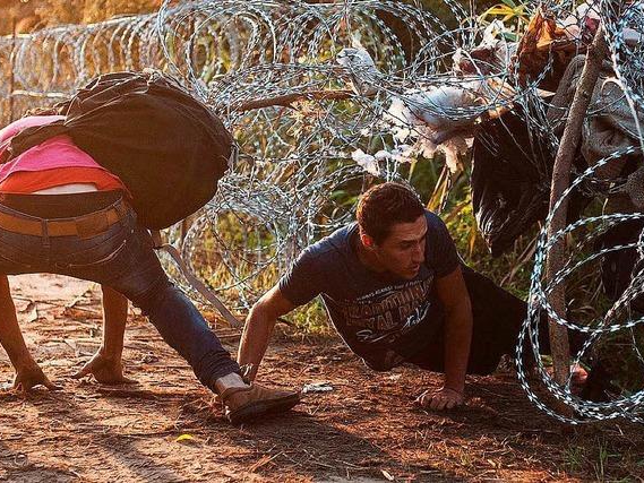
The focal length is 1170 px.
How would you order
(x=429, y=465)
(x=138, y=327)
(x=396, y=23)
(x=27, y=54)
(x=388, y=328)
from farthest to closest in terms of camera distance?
1. (x=27, y=54)
2. (x=396, y=23)
3. (x=138, y=327)
4. (x=388, y=328)
5. (x=429, y=465)

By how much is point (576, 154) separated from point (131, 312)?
348 cm

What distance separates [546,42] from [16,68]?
6246 millimetres

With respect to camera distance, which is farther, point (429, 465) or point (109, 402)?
point (109, 402)

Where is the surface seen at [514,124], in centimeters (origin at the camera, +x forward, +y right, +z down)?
(503, 83, -50)

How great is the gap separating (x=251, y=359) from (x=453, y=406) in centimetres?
87

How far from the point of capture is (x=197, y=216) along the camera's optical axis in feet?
24.7

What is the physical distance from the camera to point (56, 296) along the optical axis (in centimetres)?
809

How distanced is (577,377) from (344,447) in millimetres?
1561

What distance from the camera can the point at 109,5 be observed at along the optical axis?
11.1m

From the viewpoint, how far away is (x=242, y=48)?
7687 millimetres

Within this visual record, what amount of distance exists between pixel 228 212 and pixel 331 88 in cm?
183

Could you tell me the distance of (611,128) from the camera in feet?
14.6

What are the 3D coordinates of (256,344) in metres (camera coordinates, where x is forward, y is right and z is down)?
(4.79, -0.27, 0.42)

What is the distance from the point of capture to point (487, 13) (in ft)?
19.0

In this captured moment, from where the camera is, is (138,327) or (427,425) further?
(138,327)

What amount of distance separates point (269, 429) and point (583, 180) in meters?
1.55

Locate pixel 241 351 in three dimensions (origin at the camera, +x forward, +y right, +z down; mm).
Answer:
(4829, -332, 454)

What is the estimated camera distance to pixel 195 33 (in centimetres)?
575

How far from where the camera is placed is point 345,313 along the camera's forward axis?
487cm

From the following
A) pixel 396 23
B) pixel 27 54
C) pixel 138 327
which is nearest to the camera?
pixel 138 327

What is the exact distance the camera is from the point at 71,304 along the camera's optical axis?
7626 millimetres

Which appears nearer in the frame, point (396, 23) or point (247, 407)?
point (247, 407)
